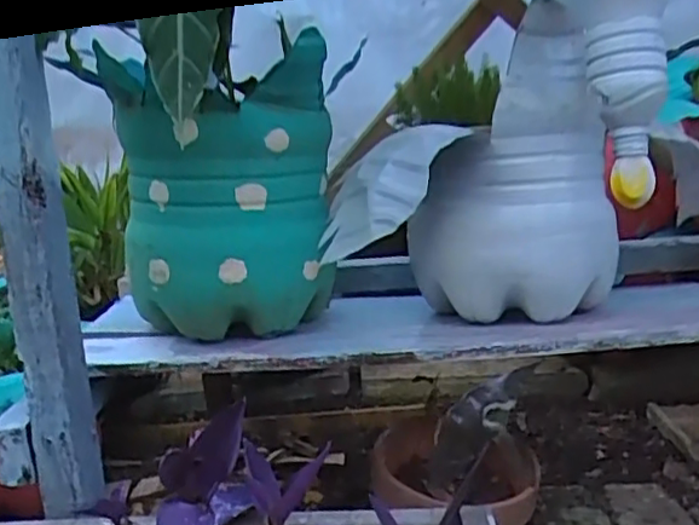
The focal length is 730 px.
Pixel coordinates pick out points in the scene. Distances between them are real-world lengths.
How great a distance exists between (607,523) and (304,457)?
45.0 centimetres

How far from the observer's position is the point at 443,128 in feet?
2.341

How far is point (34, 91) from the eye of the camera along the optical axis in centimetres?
61.0

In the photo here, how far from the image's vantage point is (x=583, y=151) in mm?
756

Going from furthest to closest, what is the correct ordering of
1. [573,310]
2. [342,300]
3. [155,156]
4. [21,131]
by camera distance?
[342,300], [573,310], [155,156], [21,131]

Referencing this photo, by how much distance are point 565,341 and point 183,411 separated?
793mm

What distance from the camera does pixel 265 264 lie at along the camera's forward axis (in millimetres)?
776

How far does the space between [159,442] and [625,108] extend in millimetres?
900

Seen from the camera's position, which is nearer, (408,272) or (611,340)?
(611,340)

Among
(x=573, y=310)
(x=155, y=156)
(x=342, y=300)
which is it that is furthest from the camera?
(x=342, y=300)

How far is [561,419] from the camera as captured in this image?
48.16 inches

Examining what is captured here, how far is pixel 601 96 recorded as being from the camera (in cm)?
60.9

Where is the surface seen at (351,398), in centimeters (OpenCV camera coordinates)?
(0.3, 24.4, 131.4)

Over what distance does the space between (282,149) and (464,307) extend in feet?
0.927

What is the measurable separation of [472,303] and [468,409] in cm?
31.9

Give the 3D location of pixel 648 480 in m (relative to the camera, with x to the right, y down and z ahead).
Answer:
(0.431, 0.314, 1.055)

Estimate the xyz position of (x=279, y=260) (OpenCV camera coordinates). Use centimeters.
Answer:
(-7.4, -0.2, 78.4)

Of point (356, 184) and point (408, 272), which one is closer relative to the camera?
point (356, 184)

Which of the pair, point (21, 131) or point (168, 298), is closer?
point (21, 131)

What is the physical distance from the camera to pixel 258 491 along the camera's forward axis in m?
0.531

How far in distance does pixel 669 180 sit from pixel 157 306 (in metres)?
0.644

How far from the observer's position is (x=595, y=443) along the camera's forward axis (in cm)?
116.0

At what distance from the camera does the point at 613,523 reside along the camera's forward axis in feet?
3.134
